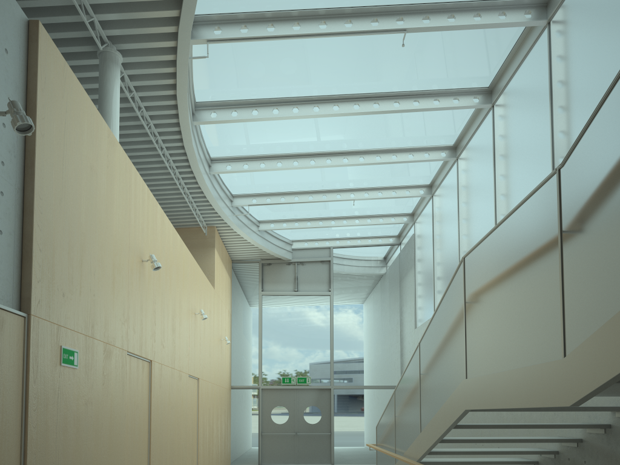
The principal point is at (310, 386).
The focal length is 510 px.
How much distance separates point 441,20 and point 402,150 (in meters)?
3.40

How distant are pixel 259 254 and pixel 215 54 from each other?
7504 millimetres

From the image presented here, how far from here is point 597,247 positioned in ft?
7.68

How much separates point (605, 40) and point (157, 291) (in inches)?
216

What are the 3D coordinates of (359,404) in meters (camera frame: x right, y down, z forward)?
(1.37, 0.49, 14.23)

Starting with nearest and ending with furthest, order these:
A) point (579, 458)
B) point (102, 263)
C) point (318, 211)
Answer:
1. point (102, 263)
2. point (579, 458)
3. point (318, 211)

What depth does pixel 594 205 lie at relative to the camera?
7.77 feet

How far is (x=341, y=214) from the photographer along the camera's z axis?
12.5 meters

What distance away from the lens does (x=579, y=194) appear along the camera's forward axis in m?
2.50

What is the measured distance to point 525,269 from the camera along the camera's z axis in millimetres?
3073

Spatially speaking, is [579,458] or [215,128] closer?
[579,458]

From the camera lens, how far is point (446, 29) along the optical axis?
600 centimetres

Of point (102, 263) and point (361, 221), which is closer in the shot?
point (102, 263)

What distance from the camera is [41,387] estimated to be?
11.8 feet

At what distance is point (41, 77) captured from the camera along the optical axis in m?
3.60

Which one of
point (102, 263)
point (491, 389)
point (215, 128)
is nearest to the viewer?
point (491, 389)

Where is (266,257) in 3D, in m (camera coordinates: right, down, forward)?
(-1.20, -3.56, 14.20)

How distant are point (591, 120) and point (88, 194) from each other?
3825mm

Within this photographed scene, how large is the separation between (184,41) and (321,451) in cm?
1043

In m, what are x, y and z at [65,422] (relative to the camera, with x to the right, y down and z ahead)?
(-1.89, 0.28, 3.98)

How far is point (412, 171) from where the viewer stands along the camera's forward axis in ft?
33.8

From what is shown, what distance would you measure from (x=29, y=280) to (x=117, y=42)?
3.54 metres

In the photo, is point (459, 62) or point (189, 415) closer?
point (459, 62)
